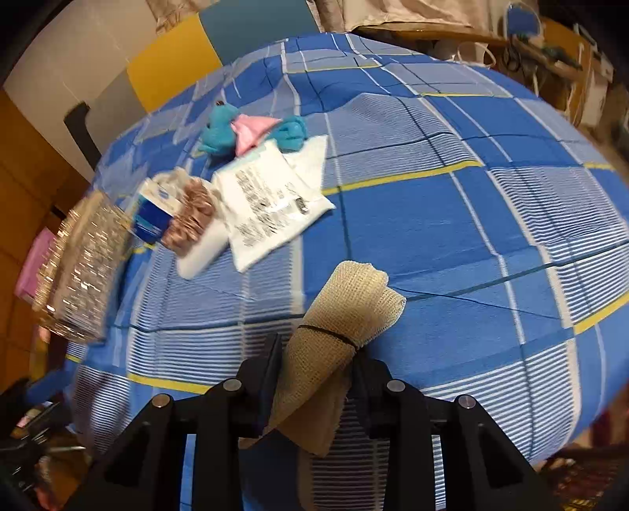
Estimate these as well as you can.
how about the spot at pixel column 262, row 179, is it farther than 40 cm from the camera
1: No 2: Yes
Answer: 1: No
How much greater is the camera distance to the spot at pixel column 190, row 320 than to the spot at pixel column 473, row 238?
1: 7.1 cm 2: 4.0 cm
Answer: 2: 4.0 cm
Say which is more distant from the camera: the spot at pixel column 466, row 309 or the spot at pixel column 187, row 410.
1: the spot at pixel column 466, row 309 2: the spot at pixel column 187, row 410
Answer: 1: the spot at pixel column 466, row 309
The spot at pixel column 175, row 351 — depth?
1: 41.9 cm 2: 26.3 cm 3: 16.6 cm
Answer: 3: 16.6 cm
what depth is the spot at pixel column 405, row 177 at
1: 17.5 cm 2: 8.2 cm
Answer: 1: 17.5 cm
